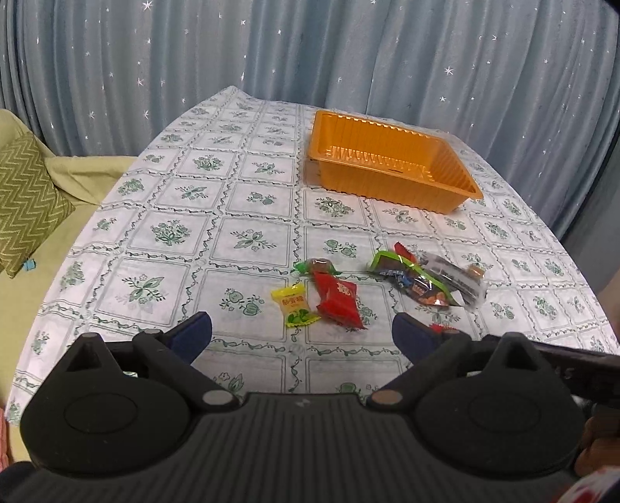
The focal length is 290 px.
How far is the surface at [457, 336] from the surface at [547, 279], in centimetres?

43cm

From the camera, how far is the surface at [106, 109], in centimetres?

79cm

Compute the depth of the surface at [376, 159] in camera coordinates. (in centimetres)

53cm

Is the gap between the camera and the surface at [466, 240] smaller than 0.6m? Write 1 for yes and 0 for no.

1

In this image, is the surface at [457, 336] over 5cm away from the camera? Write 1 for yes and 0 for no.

1

